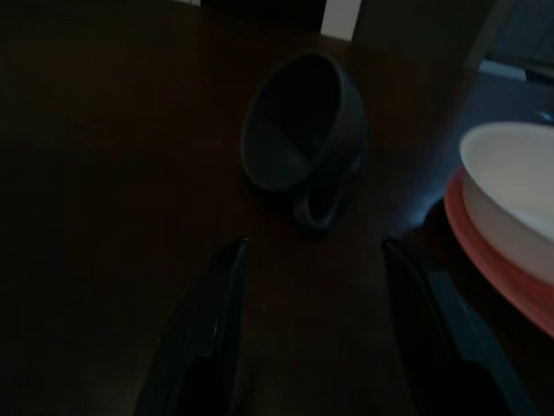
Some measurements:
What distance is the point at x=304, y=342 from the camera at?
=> 17.1 centimetres
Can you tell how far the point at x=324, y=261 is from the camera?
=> 21.1 centimetres
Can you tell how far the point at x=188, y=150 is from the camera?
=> 27.7 centimetres
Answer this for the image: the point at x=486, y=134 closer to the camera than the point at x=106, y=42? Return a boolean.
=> true
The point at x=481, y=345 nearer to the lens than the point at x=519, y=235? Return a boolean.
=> true
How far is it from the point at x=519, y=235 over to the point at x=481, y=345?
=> 14.1 centimetres
